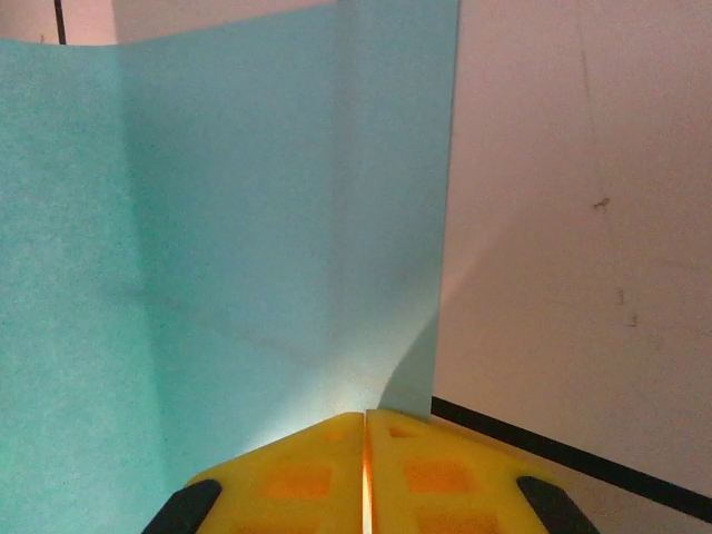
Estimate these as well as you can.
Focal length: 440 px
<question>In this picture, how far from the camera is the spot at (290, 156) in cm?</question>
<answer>8.9 cm</answer>
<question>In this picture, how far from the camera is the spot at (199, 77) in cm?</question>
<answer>9.8 cm</answer>
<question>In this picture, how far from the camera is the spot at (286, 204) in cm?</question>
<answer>9.3 cm</answer>
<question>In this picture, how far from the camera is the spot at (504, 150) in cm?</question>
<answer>6.6 cm</answer>
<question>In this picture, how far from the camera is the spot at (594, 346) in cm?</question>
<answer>6.5 cm</answer>
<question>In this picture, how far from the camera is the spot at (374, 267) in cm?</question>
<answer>8.4 cm</answer>
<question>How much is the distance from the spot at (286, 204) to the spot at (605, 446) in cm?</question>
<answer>7.2 cm</answer>
